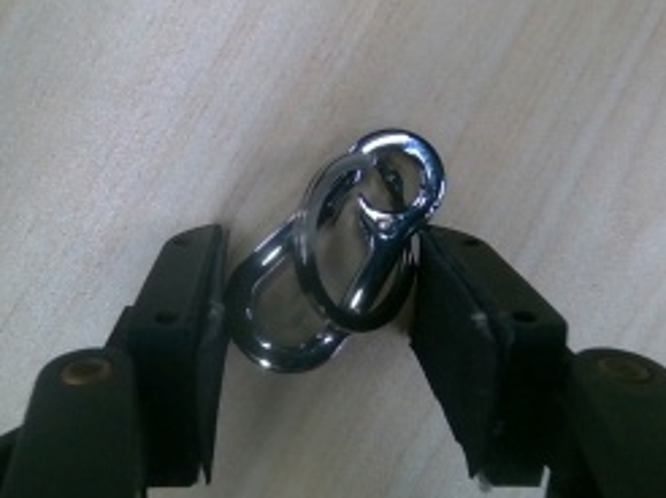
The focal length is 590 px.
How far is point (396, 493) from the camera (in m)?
0.115
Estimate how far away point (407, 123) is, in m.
0.108
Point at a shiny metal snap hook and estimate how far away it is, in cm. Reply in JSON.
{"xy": [385, 225], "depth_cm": 9.1}
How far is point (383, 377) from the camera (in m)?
0.113
